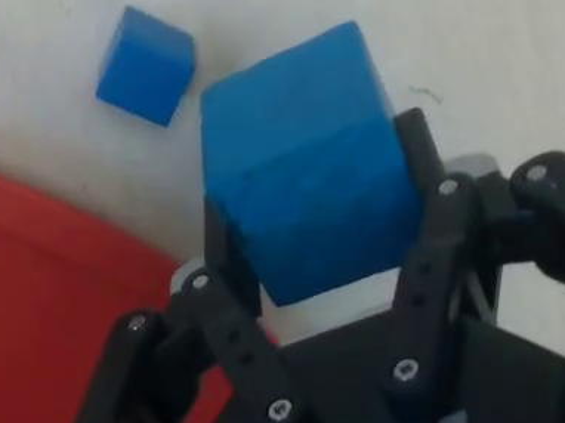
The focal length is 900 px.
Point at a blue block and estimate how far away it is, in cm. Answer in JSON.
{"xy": [147, 73], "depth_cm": 32.9}
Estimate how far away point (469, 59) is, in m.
0.359
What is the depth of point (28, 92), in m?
0.363
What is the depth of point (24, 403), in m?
0.459
